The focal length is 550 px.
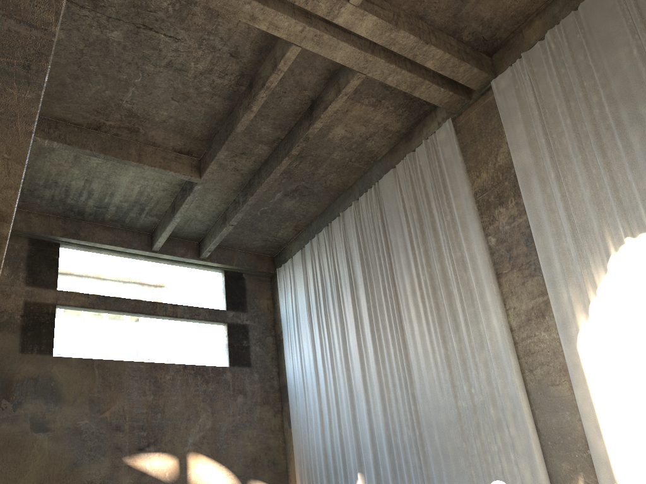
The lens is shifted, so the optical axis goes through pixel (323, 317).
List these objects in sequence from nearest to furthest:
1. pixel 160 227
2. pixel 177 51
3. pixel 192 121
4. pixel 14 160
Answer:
1. pixel 14 160
2. pixel 177 51
3. pixel 192 121
4. pixel 160 227

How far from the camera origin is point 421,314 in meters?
11.8

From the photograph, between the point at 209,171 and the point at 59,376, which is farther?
the point at 59,376

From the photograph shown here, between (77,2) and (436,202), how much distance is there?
7.46 metres

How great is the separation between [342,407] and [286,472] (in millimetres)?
3465

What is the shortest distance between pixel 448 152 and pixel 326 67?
9.94 feet

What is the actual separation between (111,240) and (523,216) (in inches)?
422

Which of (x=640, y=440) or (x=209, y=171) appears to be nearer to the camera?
(x=640, y=440)

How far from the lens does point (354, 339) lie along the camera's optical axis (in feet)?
44.8

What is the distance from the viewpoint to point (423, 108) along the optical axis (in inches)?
483

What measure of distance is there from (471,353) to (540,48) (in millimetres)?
5625

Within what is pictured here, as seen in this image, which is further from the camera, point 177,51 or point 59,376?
point 59,376

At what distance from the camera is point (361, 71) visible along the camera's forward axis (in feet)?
34.0

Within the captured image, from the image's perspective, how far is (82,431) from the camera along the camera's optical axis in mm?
13343

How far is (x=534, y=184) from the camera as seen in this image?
9.73 m

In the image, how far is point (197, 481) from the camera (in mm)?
14425

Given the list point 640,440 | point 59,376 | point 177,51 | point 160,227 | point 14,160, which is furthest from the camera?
point 160,227

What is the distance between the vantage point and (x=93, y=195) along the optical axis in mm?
13906

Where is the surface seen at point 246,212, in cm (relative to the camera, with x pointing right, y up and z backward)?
(-199, 273, -1441)

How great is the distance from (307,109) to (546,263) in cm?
597

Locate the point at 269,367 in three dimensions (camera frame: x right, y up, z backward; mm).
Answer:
(-1623, -1530, -16884)

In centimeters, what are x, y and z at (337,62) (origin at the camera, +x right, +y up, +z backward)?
(27, 464, -1008)

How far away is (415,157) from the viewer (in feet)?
41.0
